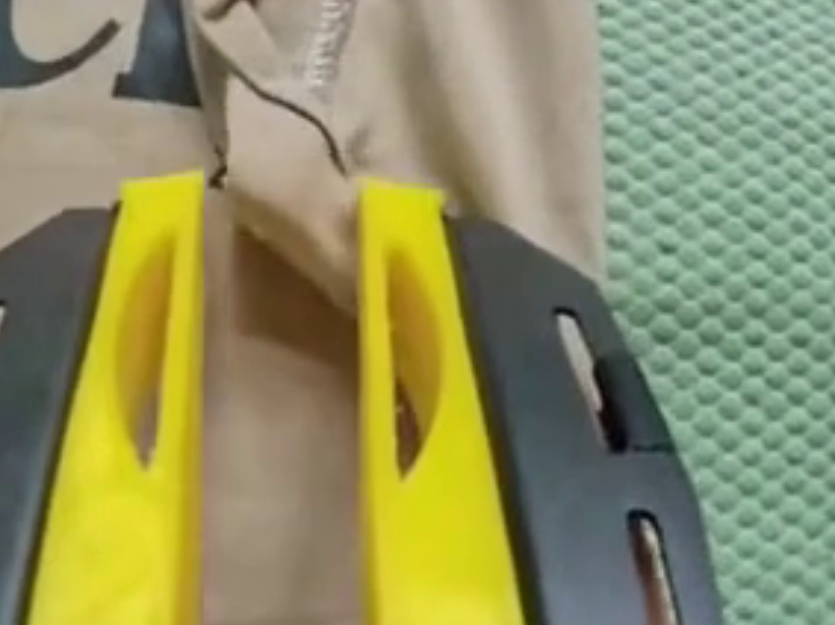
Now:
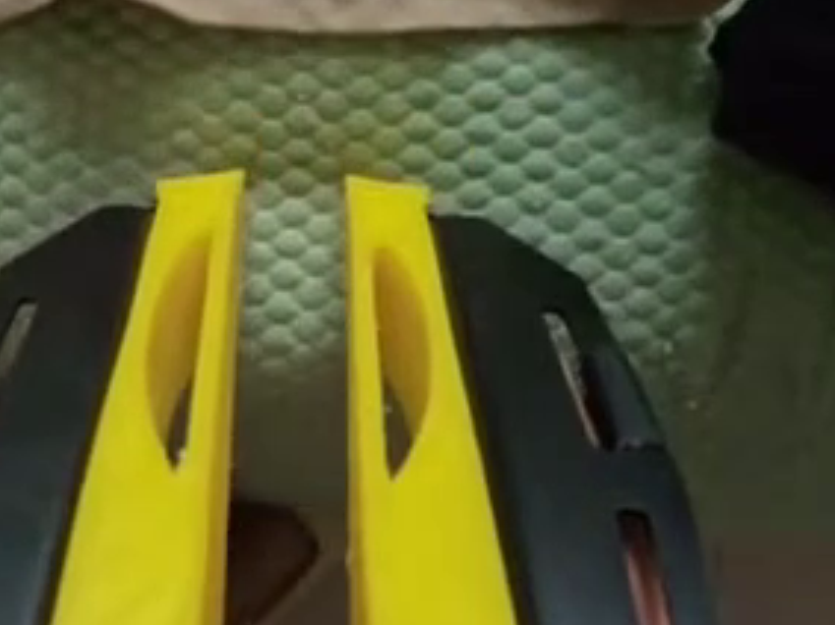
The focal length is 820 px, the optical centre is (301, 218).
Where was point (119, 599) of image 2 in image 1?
moved
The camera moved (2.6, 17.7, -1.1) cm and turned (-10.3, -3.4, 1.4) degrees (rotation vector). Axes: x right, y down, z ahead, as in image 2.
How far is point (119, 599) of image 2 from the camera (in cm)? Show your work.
Same point in image 1: it moved, so can't triangulate
Estimated depth ~ 6.6 cm
